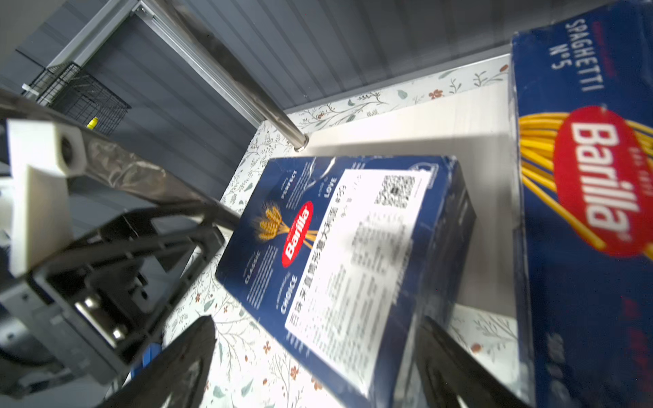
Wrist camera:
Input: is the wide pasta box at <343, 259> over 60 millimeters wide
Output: yes
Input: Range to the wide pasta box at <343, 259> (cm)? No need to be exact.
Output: 14 centimeters
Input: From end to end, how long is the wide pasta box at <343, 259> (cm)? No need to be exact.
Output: 20 centimeters
